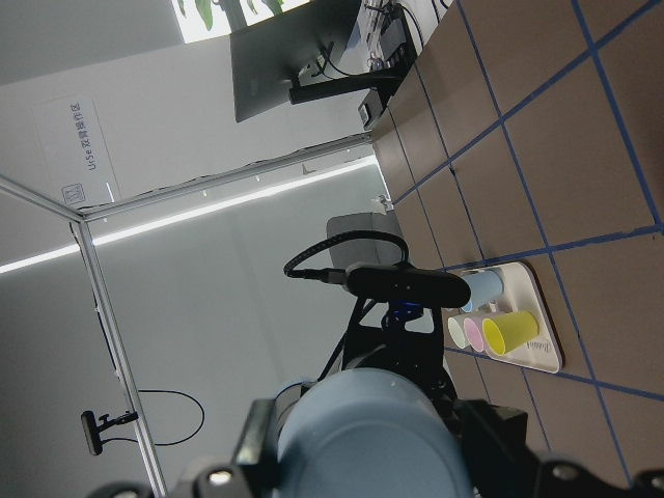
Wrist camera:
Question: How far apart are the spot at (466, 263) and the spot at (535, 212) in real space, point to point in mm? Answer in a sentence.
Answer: The distance of the spot at (466, 263) from the spot at (535, 212) is about 339 mm.

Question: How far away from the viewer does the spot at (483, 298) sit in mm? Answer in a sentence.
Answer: The distance from the camera to the spot at (483, 298) comes out to 1005 mm.

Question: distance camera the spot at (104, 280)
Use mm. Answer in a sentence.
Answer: Seen from the camera, the spot at (104, 280) lies at a depth of 1384 mm.

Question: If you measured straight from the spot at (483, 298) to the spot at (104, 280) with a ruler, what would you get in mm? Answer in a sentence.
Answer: The spot at (483, 298) and the spot at (104, 280) are 1043 mm apart.

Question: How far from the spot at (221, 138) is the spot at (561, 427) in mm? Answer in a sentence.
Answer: The direct distance between the spot at (561, 427) and the spot at (221, 138) works out to 2260 mm.

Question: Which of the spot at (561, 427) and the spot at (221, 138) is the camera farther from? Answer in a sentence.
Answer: Comparing how far the spot at (561, 427) and the spot at (221, 138) are from the camera, the farther is the spot at (221, 138).

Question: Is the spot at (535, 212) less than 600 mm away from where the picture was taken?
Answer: no

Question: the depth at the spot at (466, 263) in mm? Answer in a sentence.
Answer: The depth at the spot at (466, 263) is 1157 mm.

